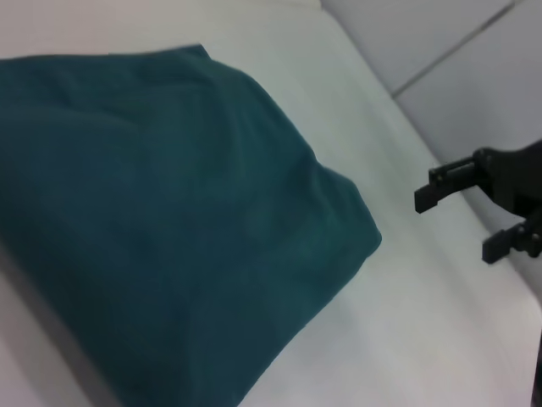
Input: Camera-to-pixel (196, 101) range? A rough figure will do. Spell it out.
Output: fifteen inches
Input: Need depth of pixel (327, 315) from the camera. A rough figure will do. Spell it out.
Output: sixteen inches
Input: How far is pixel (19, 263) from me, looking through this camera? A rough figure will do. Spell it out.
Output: ten inches
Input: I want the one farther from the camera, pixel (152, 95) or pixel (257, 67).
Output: pixel (257, 67)
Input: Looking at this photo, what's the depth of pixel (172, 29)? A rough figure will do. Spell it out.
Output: eighteen inches
